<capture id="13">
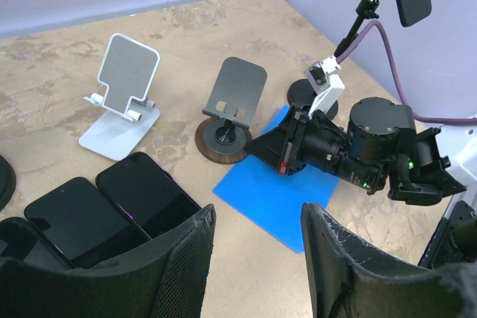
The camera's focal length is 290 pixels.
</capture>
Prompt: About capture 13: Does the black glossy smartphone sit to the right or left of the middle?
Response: Left.

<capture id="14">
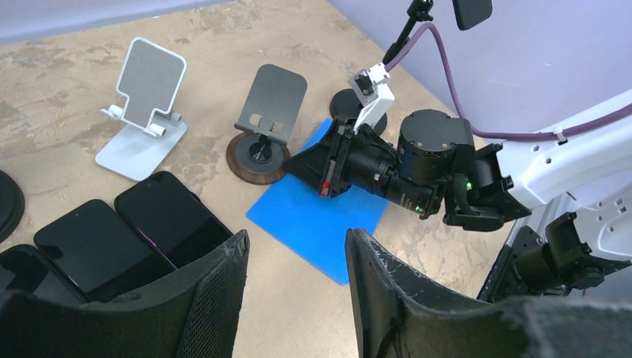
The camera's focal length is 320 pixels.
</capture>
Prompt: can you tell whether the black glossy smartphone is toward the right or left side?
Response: Left.

